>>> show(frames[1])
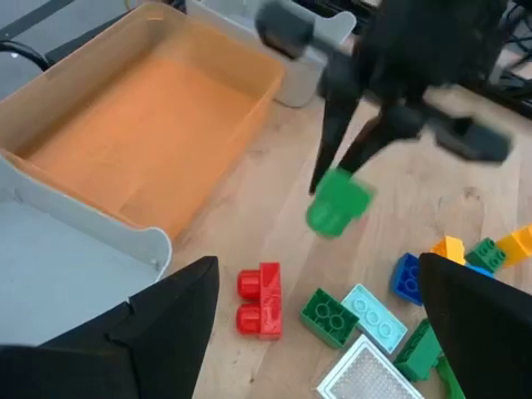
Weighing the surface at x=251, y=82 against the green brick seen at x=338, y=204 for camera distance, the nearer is the green brick seen at x=338, y=204.
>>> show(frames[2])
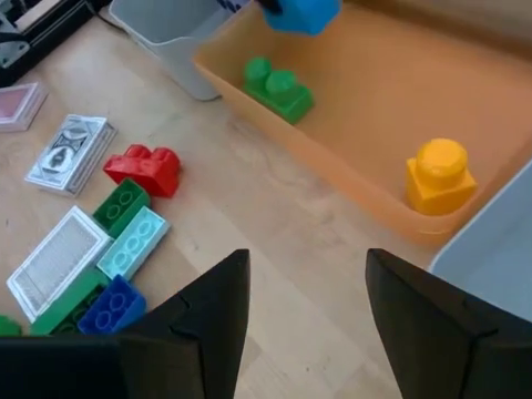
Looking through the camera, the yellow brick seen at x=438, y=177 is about 19.8 cm away.
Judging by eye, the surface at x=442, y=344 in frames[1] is 9.0 cm from the camera.
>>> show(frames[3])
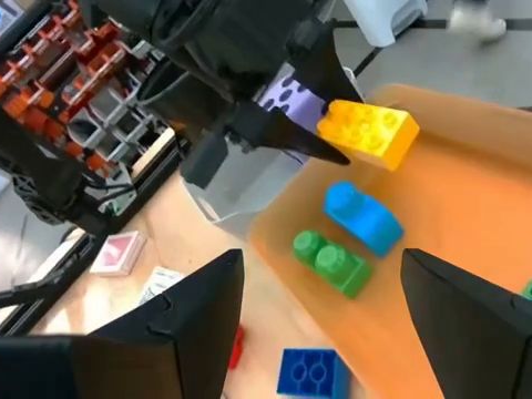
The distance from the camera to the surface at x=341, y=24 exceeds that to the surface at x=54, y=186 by 187.2 cm.
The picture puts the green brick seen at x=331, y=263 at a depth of 26.9 cm.
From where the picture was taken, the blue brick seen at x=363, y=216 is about 27.5 cm away.
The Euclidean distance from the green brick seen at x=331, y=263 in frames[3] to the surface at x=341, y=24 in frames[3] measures 254.4 cm.
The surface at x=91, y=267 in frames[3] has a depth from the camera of 62.8 cm.
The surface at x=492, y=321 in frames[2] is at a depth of 6.1 cm.
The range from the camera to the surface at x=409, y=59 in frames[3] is 175.6 cm.
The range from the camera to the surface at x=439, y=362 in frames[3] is 8.2 cm.
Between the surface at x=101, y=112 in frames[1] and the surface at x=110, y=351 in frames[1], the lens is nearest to the surface at x=110, y=351 in frames[1].
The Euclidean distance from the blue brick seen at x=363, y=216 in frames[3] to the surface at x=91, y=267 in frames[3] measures 52.5 cm.
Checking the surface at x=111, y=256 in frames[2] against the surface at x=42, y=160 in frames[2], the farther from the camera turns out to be the surface at x=42, y=160 in frames[2].
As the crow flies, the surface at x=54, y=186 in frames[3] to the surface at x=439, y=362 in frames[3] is 60.2 cm.
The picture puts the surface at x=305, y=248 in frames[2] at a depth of 26.2 cm.
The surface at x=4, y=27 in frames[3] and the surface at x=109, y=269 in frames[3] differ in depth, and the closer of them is the surface at x=109, y=269 in frames[3].
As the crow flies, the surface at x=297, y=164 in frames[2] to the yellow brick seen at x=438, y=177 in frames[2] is 12.5 cm.
